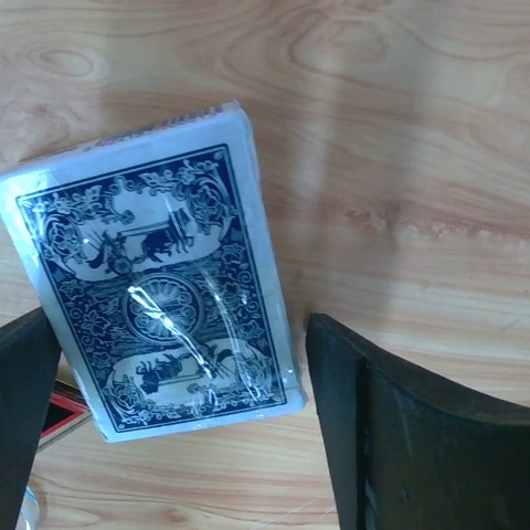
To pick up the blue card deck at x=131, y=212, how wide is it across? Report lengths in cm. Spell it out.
six centimetres
